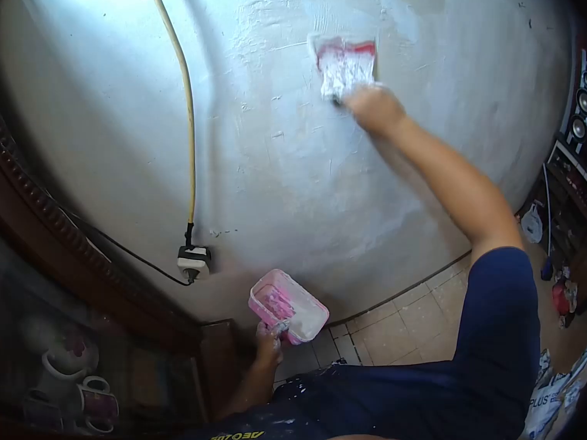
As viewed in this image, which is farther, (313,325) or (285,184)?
(313,325)

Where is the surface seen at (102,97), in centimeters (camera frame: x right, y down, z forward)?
(-27.8, -18.5, 23.1)

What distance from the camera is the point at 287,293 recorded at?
0.626m

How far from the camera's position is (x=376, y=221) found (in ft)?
2.271

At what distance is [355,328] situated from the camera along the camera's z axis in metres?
1.402

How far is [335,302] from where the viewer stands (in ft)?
3.552

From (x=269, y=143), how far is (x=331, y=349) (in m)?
1.352

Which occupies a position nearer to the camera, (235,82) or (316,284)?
(235,82)

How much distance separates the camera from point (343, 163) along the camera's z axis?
1.586 feet

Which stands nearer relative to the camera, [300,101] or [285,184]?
[300,101]

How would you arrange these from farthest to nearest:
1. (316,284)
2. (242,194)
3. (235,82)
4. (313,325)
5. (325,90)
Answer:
1. (316,284)
2. (313,325)
3. (242,194)
4. (325,90)
5. (235,82)

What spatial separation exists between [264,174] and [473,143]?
0.708 meters

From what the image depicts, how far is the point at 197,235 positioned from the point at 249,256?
16.4cm

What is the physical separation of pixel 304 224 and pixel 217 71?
401 millimetres

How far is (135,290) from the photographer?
17.39 inches

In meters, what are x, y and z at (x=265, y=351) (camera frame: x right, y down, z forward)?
(-0.054, 0.280, 0.446)

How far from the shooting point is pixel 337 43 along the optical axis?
30.1 cm

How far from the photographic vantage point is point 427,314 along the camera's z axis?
139.5cm

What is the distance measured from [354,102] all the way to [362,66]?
0.109 meters

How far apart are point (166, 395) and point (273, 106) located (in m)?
0.741

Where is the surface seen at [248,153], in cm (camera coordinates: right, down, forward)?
(-7.7, -11.6, 39.9)

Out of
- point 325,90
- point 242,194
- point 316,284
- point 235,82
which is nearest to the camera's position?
point 235,82

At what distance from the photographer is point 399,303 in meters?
1.458
